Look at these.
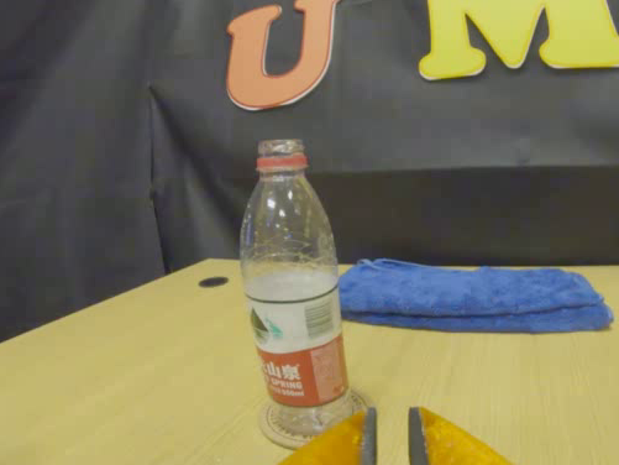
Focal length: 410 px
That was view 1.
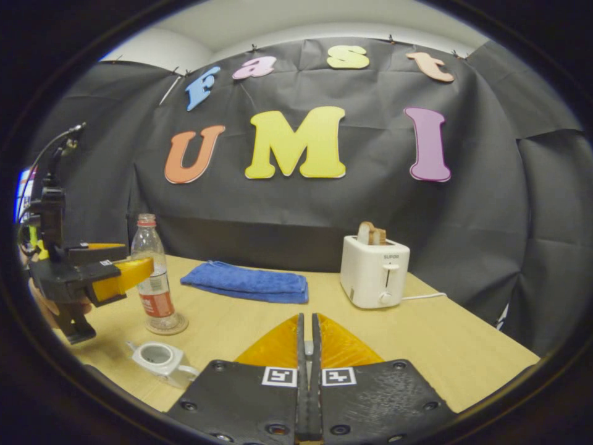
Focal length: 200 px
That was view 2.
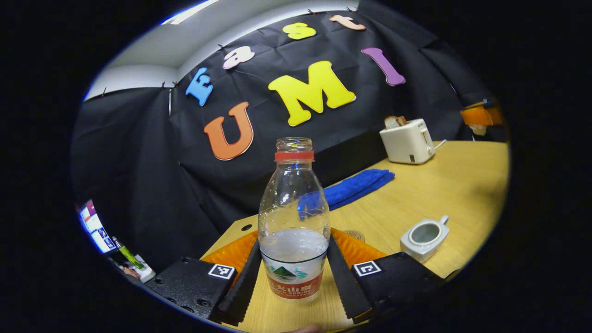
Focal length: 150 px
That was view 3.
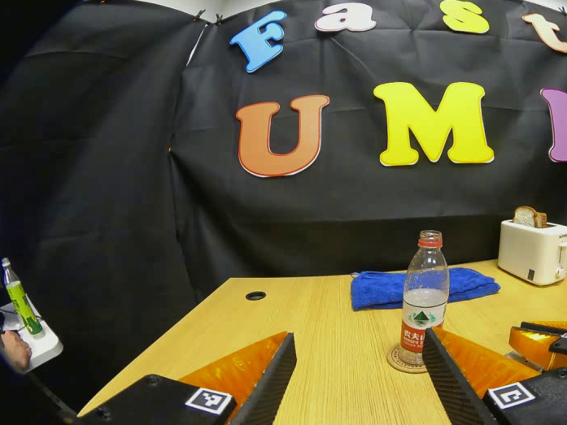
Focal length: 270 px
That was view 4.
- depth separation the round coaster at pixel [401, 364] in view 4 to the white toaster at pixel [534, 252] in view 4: 11.0cm
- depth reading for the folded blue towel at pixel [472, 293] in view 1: 44.8cm
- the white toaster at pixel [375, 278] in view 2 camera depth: 37.4cm
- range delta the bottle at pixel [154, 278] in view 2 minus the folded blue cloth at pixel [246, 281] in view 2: -27.2cm
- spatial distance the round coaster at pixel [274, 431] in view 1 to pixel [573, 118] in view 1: 58.0cm
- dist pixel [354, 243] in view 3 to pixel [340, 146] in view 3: 54.5cm
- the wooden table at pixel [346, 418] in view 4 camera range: 19.7cm
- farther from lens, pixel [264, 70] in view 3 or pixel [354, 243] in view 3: pixel [264, 70] in view 3
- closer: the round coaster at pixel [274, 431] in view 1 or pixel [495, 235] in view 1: the round coaster at pixel [274, 431] in view 1
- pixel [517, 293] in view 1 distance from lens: 42.6cm
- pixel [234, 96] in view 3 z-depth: 62.2cm
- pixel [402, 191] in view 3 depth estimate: 31.1cm
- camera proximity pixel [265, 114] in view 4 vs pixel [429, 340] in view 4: pixel [429, 340] in view 4
